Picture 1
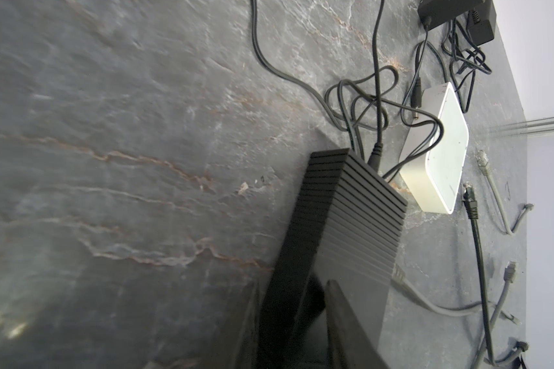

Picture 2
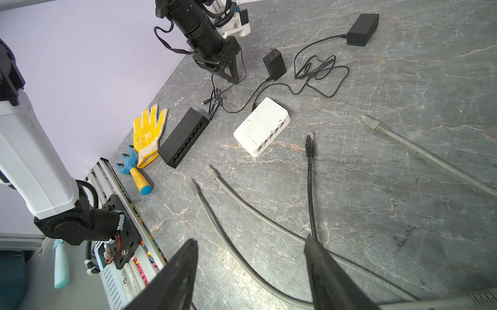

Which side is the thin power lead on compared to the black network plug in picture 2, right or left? Left.
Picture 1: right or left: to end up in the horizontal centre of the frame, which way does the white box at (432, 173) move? Left.
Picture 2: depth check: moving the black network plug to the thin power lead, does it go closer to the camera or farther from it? Farther.
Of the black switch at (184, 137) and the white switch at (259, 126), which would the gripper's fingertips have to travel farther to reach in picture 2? The black switch.
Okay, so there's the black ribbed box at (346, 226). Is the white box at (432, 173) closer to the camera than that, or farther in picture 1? Farther.
